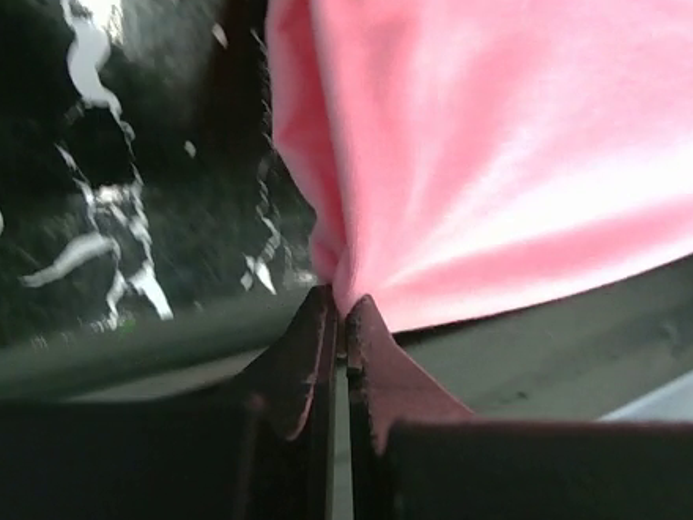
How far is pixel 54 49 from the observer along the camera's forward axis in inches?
5.14

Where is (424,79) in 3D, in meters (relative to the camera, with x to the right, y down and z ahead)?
(0.020, -0.047, 0.156)

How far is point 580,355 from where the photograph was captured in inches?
13.59

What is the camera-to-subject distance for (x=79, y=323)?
0.170 meters

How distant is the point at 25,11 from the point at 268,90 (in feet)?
0.197

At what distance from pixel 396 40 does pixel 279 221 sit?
66mm

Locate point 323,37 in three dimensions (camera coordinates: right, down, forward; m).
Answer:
(-0.005, -0.052, 0.140)

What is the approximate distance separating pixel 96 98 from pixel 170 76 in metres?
0.018

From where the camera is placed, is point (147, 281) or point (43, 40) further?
point (147, 281)

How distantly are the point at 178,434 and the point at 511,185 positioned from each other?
156 millimetres

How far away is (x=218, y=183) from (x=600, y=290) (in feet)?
0.758

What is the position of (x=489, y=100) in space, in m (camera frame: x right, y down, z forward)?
(0.040, -0.045, 0.169)

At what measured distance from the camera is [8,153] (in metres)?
0.137

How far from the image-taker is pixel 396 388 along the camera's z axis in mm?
87

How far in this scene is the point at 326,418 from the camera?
79 millimetres

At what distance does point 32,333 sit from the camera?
163mm

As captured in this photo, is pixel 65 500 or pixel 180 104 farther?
pixel 180 104

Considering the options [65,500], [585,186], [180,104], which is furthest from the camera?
[585,186]

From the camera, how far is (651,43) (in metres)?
0.205

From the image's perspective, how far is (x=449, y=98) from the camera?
16.1cm

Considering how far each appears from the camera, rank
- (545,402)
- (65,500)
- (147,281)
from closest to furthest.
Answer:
(65,500), (147,281), (545,402)

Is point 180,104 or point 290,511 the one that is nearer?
point 290,511

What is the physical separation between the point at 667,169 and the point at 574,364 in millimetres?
154
